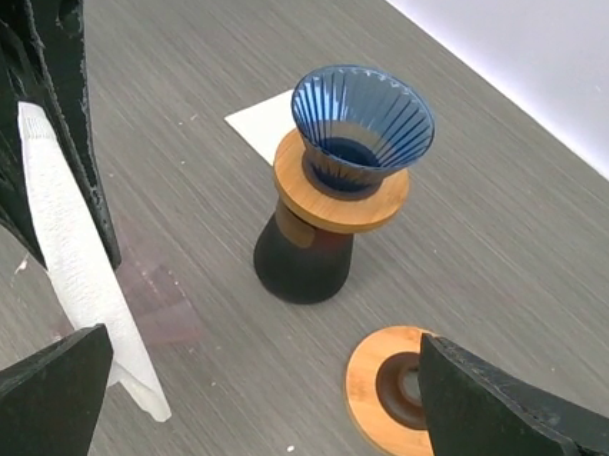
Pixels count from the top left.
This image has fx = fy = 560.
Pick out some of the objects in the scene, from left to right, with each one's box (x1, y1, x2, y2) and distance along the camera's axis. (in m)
clear plastic piece: [54, 223, 202, 349], 0.473 m
white paper sheet: [226, 90, 294, 164], 0.618 m
wooden ring stand: [253, 130, 410, 304], 0.454 m

